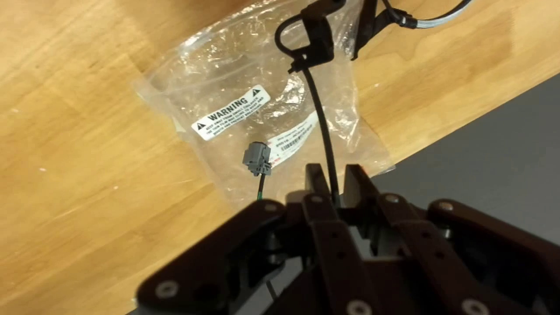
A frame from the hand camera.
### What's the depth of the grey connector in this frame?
about 39 centimetres

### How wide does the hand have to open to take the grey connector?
about 3 centimetres

